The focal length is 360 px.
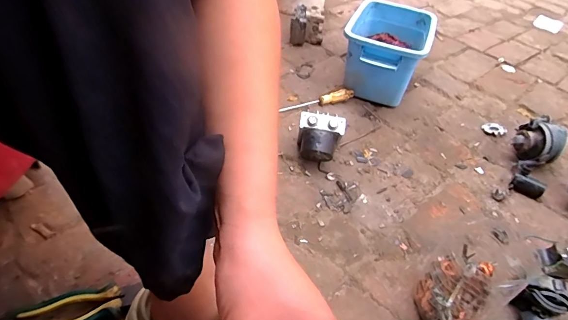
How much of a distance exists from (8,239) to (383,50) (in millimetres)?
770

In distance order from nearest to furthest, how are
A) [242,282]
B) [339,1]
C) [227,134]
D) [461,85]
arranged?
[242,282], [227,134], [461,85], [339,1]

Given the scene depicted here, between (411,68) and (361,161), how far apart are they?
25.7 centimetres

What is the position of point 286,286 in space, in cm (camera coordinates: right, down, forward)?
(0.2, 7.5, 21.0)

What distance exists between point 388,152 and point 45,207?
642mm

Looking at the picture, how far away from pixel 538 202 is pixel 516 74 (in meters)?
0.590

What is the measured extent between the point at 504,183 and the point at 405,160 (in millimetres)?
202

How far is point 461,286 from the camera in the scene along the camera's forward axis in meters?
0.467

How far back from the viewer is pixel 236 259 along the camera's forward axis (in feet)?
0.690

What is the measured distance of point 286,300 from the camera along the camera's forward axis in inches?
8.13

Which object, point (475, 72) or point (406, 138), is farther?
point (475, 72)

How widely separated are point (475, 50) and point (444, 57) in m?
0.136

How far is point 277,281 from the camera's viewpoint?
0.209 meters

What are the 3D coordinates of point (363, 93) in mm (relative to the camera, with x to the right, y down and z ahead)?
(199, -164, 890)

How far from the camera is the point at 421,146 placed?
0.799m

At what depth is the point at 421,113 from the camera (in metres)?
0.902

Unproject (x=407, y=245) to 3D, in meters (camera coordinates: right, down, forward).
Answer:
(0.210, 0.145, 0.602)

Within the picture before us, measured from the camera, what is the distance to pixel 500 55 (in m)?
1.200

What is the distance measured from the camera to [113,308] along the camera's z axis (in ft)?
1.510

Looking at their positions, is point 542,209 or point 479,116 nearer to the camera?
point 542,209

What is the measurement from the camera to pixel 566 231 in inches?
24.96

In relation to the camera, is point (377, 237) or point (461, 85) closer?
point (377, 237)

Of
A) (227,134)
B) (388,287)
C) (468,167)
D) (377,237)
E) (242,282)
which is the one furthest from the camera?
(468,167)
